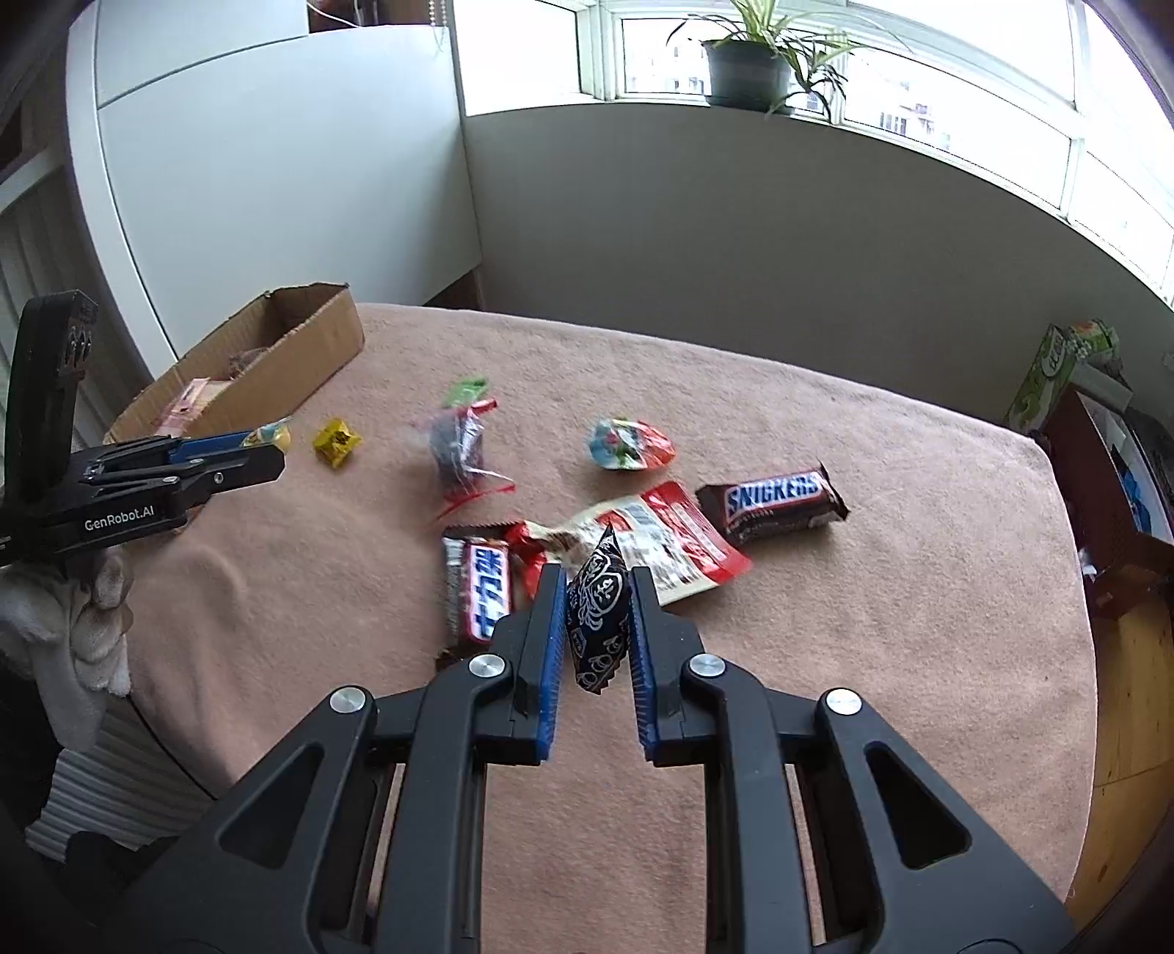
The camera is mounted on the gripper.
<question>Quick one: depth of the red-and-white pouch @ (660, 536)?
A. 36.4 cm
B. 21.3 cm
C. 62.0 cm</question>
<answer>B.</answer>
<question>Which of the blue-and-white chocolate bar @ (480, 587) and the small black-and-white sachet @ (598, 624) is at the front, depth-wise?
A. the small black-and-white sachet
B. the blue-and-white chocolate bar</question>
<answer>A.</answer>
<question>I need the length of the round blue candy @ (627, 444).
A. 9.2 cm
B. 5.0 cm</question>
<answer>B.</answer>
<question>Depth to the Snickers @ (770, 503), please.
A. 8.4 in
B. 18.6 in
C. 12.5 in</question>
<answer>A.</answer>
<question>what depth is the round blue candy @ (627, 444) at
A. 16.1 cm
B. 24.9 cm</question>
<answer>B.</answer>
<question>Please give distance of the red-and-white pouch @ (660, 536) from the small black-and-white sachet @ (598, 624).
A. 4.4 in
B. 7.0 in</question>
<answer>A.</answer>
